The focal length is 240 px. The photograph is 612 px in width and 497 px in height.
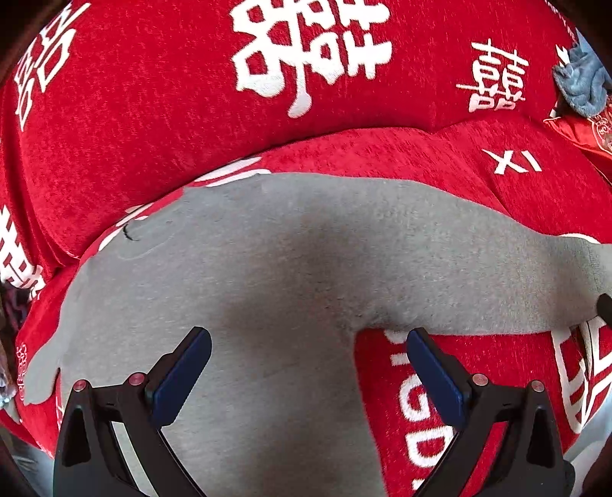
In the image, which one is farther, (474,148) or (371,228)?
(474,148)

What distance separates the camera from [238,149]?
0.276 metres

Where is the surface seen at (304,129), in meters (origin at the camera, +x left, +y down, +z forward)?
(0.005, -0.171, 0.272)

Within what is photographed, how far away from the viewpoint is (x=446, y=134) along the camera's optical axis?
0.296 meters

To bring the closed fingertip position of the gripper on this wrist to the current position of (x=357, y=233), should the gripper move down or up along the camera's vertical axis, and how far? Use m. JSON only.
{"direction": "up", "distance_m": 0.057}

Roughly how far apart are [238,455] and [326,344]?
106 millimetres

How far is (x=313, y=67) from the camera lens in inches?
7.61

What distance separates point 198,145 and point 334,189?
7.13 inches

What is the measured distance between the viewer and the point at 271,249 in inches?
7.72

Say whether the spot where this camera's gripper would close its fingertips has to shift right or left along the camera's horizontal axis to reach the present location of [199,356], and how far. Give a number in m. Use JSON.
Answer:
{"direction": "left", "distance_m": 0.049}

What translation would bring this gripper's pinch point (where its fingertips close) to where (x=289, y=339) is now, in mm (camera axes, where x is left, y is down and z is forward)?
(13, 19, 25)

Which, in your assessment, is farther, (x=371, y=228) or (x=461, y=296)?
(x=371, y=228)

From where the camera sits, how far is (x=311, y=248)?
18.8 centimetres

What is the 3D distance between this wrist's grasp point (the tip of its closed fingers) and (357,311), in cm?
4.3

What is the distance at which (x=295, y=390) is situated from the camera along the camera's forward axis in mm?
136

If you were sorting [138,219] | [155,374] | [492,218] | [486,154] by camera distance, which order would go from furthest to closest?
[138,219], [486,154], [492,218], [155,374]

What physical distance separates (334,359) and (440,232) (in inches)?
5.19

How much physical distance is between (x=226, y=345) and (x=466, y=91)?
458mm

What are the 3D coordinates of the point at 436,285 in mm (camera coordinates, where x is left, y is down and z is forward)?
(-94, 18, 155)

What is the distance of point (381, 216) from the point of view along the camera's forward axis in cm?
19.0

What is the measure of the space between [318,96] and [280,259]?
196 mm

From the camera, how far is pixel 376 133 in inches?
11.05

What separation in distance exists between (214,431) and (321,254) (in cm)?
16.0

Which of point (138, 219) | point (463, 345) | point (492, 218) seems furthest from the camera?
point (138, 219)

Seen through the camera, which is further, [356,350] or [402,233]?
[402,233]

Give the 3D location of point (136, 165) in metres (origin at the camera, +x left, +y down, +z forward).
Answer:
(0.227, -0.127, 0.232)

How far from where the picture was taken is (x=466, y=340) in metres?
0.133
